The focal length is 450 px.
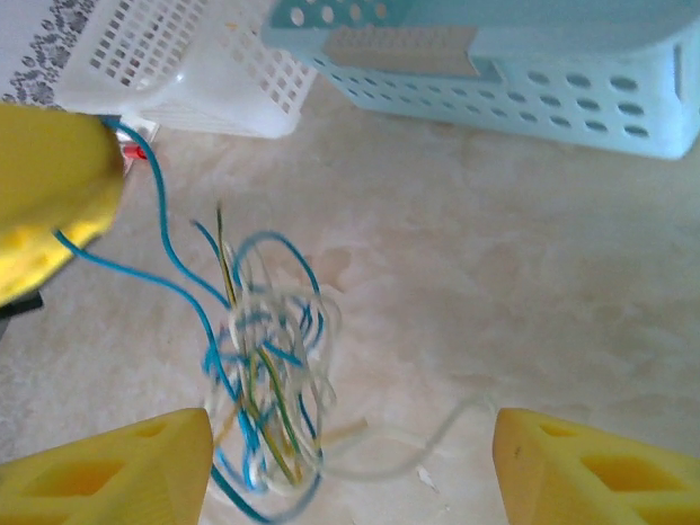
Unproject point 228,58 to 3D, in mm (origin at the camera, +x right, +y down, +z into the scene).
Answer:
(-72, -120, 260)

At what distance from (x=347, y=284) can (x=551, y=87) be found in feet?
0.47

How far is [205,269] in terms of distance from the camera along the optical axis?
0.35 metres

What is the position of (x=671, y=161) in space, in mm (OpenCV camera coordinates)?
(129, -40, 176)

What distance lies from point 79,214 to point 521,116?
0.18m

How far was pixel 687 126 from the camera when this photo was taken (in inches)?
6.13

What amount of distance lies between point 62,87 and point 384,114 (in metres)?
0.30

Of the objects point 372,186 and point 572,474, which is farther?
point 372,186

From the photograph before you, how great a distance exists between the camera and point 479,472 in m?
0.18

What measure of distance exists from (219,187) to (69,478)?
0.33 metres

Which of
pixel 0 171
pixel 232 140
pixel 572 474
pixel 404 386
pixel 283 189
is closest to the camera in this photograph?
pixel 572 474

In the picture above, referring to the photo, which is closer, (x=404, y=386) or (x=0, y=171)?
(x=0, y=171)

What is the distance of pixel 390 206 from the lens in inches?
10.05

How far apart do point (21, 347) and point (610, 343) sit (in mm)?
608

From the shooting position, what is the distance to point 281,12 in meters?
0.24

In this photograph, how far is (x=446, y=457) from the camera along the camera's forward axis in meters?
0.19

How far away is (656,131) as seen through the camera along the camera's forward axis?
0.16 m

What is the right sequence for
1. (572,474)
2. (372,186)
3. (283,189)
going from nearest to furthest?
(572,474), (372,186), (283,189)

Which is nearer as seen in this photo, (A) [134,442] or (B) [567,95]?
(A) [134,442]

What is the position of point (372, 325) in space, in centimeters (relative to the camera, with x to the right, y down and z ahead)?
(1.2, 3.3, 23.5)

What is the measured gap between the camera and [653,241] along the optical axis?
17.0 cm

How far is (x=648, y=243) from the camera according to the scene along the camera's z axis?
6.71 inches

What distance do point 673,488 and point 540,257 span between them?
141 mm
